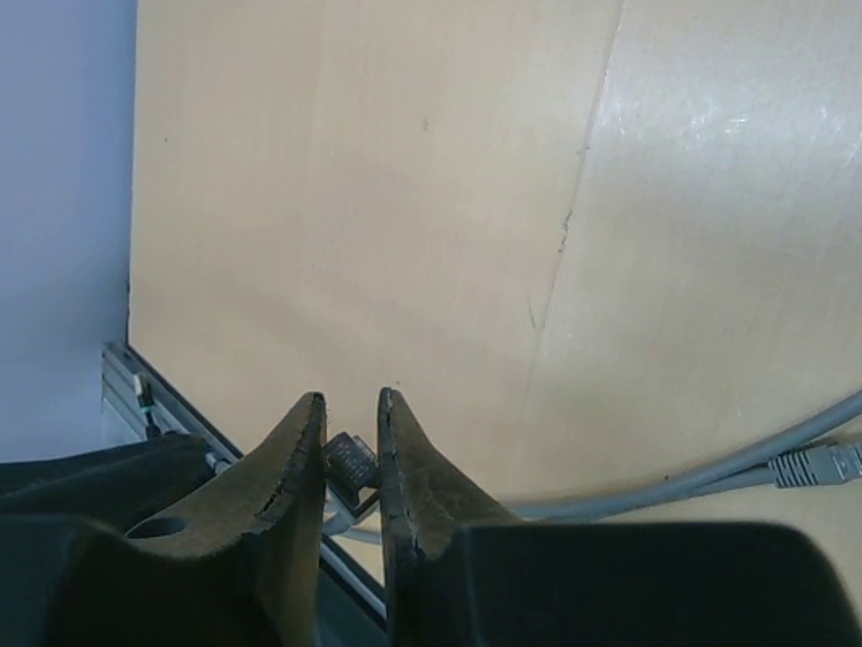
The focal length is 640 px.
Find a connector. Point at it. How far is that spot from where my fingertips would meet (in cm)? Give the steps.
Where the fingertips would meet: pixel (354, 406), depth ≈ 14.9 cm
Connector: pixel (820, 465), depth ≈ 21.2 cm
Ahead = object depth - fingertip depth = 21.2 - 14.9 = 6.3 cm
Right of the fingertips ≈ 15.4 cm
Down from the fingertips ≈ 2.8 cm
Total distance = √(ahead² + right² + down²) = √(6.3² + 15.4² + 2.8²) = 16.9 cm
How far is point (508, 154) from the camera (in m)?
0.30
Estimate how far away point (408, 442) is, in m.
0.11
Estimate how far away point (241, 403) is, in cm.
53.5
